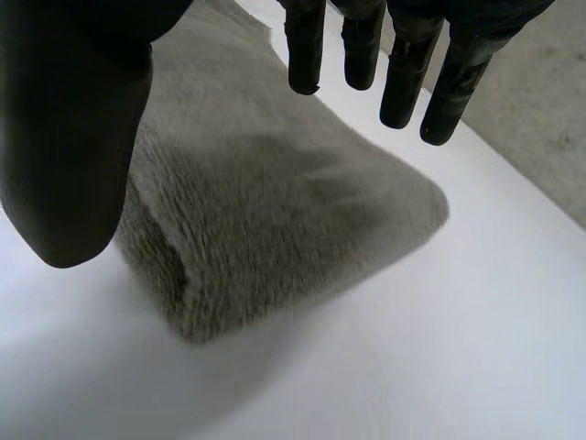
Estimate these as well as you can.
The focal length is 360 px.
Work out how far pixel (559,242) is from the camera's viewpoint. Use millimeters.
About 477 mm
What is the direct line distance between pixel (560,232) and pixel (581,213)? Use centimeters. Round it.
About 9 cm
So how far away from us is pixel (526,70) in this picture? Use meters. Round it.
About 0.56 m
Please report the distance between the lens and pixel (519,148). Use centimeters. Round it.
About 59 cm
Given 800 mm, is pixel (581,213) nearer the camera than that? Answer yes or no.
Yes
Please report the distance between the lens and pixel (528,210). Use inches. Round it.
About 20 in
